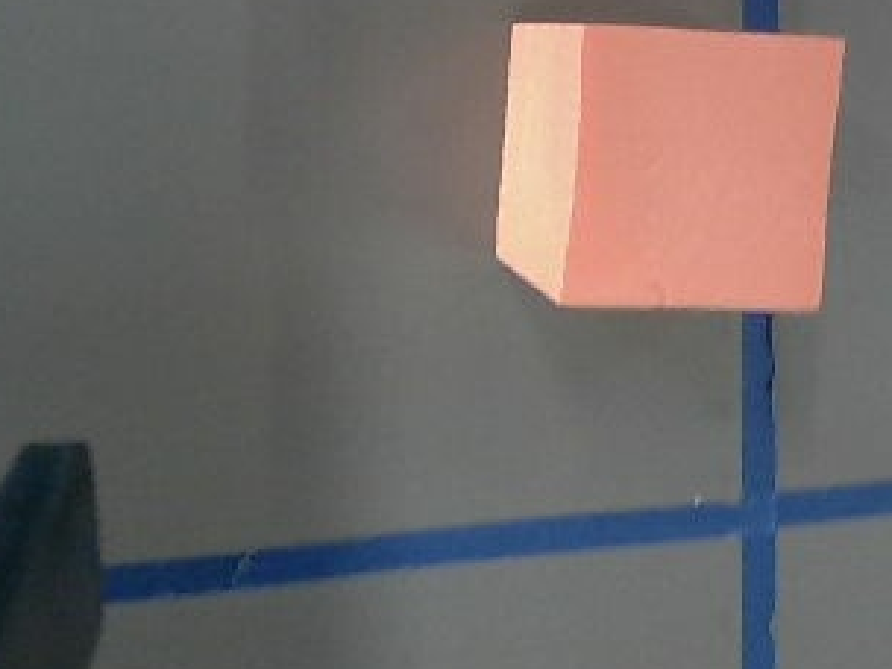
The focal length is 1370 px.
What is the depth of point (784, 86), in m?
0.30
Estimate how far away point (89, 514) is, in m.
0.14
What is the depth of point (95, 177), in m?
0.34
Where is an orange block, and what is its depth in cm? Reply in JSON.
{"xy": [664, 168], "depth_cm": 29.8}
